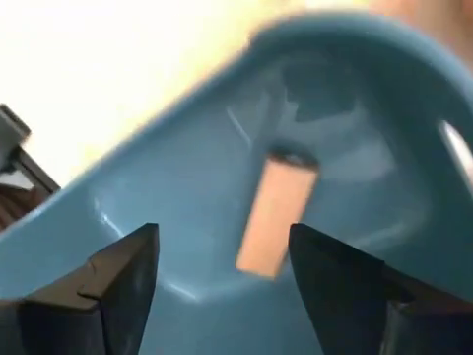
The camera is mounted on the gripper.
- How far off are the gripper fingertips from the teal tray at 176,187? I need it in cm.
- About 9 cm
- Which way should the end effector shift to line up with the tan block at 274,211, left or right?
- Right
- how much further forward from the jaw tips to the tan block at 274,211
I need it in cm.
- About 5 cm
